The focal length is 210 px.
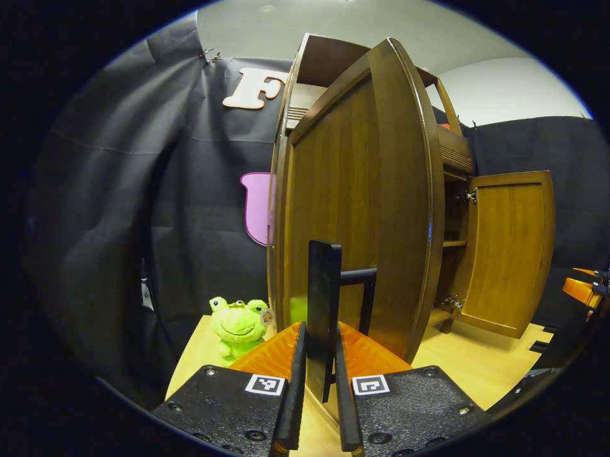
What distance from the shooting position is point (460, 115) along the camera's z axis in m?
0.979

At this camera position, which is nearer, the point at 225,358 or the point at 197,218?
the point at 225,358

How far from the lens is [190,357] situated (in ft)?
1.199

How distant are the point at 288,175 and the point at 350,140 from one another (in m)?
0.179

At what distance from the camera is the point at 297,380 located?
65 mm

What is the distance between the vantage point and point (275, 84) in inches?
25.59

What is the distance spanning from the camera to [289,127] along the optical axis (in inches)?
12.18

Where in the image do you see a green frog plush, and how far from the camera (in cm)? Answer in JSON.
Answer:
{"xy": [236, 324], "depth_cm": 37.4}

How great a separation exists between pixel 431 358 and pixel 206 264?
78.9 centimetres

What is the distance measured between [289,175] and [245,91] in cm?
63.9

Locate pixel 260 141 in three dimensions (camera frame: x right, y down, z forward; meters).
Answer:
(-0.164, -0.356, 0.660)

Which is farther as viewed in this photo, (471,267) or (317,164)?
(471,267)

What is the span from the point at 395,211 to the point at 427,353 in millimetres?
600

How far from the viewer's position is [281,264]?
33.9 centimetres

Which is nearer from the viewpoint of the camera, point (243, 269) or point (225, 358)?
point (225, 358)

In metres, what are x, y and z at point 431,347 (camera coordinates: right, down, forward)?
(0.378, 0.419, 0.431)

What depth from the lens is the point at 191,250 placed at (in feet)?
2.014

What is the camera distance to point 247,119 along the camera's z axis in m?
0.637
